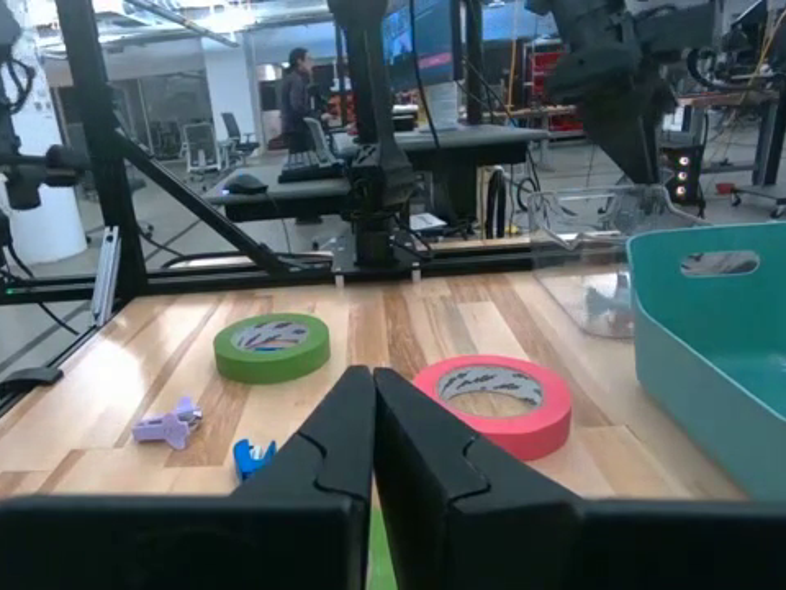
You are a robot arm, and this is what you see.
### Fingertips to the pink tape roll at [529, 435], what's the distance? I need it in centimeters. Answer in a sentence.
The pink tape roll at [529, 435] lies roughly 29.2 cm from the fingertips.

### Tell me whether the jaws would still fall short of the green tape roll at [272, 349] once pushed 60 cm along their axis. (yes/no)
No.

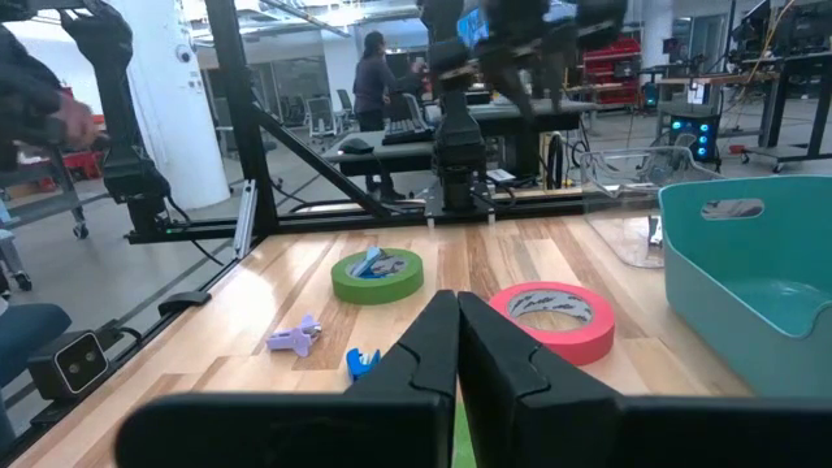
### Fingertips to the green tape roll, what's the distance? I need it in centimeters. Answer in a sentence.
The green tape roll lies roughly 40.7 cm from the fingertips.

